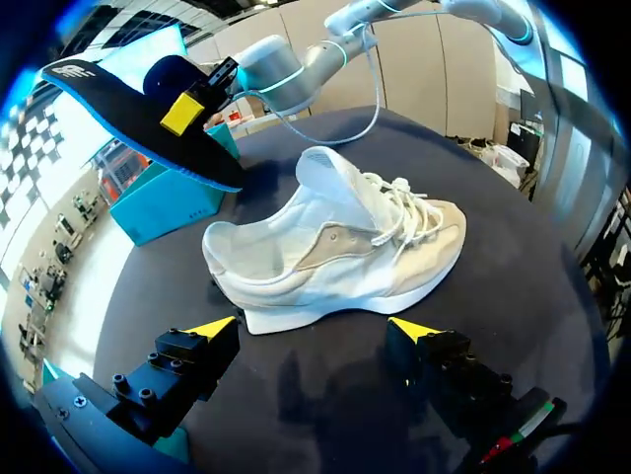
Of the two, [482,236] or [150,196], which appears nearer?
[482,236]

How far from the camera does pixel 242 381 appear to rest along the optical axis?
0.18m

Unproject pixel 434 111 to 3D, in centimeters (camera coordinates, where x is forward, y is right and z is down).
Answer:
(174.4, 138.7, -150.0)

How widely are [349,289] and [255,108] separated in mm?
1826

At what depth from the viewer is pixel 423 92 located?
1.60 m

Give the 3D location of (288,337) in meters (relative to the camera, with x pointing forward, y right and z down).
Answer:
(0.208, -0.027, 0.103)

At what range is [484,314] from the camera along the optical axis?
164mm

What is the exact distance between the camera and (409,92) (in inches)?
63.98

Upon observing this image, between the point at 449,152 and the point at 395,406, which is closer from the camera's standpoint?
the point at 395,406

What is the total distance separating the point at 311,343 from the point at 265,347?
51 mm

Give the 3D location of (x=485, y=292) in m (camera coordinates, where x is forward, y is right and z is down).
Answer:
(0.180, 0.205, 0.060)

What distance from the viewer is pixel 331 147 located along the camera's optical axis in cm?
52.3

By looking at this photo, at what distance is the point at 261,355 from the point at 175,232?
378mm

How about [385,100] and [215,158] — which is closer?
[215,158]

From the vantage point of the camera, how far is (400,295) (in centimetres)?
18.6

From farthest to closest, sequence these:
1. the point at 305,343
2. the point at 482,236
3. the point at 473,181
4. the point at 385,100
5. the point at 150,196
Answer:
the point at 385,100
the point at 150,196
the point at 473,181
the point at 482,236
the point at 305,343

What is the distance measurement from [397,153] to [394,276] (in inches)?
14.82

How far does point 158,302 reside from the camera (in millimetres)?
279

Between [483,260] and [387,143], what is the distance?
39.8cm

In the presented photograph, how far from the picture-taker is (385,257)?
0.556 feet

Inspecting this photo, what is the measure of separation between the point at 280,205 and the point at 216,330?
0.32 meters

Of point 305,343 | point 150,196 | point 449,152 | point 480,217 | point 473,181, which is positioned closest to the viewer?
point 305,343

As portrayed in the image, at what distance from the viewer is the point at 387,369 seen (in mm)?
162
